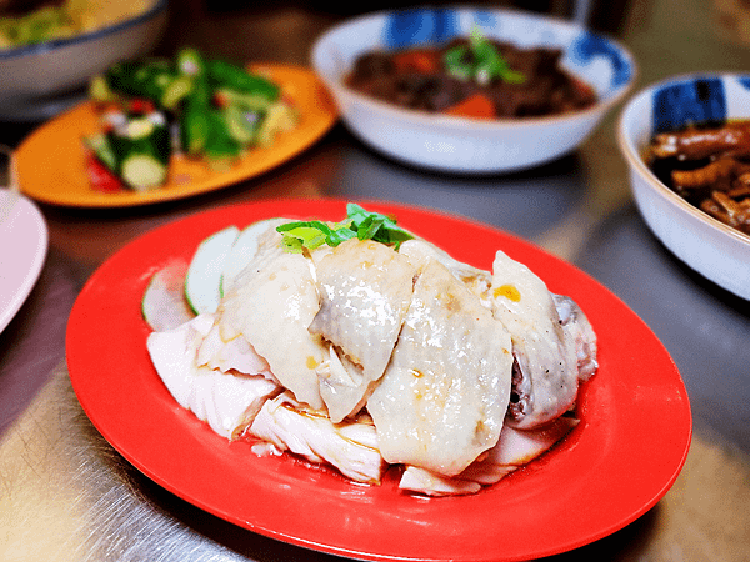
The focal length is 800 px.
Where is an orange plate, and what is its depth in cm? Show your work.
Position in the image: (188, 177)
Edges: (20, 177), (335, 118)
Span in pixels = √((335 − 20)² + (177 − 118)²) = 320 px
Actual span ≈ 18.1 cm
Distance = focal length × actual span ÷ span in pixels = 800 × 18.1 ÷ 320 = 45.3 cm
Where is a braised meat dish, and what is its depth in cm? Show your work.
Position in the image: (474, 79)
Edges: (351, 74), (594, 91)
Span in pixels = √((594 − 351)² + (91 − 74)²) = 244 px
Actual span ≈ 14.5 cm
Distance = focal length × actual span ÷ span in pixels = 800 × 14.5 ÷ 244 = 47.5 cm
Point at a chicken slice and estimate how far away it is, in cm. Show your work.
Position in the image: (443, 380)
Edges: (430, 470), (458, 282)
Span in pixels = √((458 − 430)² + (470 − 282)²) = 190 px
Actual span ≈ 6.5 cm
Distance = focal length × actual span ÷ span in pixels = 800 × 6.5 ÷ 190 = 27.4 cm
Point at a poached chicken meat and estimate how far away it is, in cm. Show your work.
Position in the image: (384, 362)
Edges: (148, 344), (590, 374)
Span in pixels = √((590 − 148)² + (374 − 344)²) = 443 px
Actual span ≈ 15.5 cm
Distance = focal length × actual span ÷ span in pixels = 800 × 15.5 ÷ 443 = 28.0 cm
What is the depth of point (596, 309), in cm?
32.4
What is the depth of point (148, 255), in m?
0.347
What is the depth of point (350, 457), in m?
0.276
